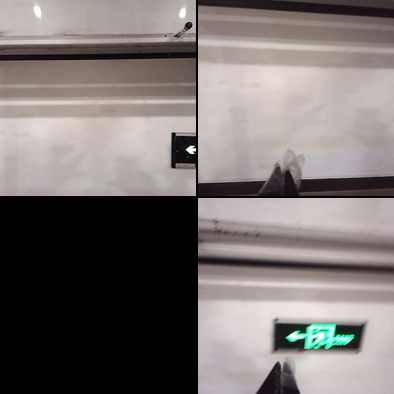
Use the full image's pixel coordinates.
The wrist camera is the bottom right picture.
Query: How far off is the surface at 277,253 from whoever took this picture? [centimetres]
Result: 30.1
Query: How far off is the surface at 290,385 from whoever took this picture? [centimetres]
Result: 8.1
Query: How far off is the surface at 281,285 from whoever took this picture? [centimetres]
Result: 37.9
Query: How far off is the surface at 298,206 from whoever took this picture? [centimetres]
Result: 30.3
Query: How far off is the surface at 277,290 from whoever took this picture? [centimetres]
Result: 38.4
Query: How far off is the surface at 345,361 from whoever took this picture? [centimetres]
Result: 49.1
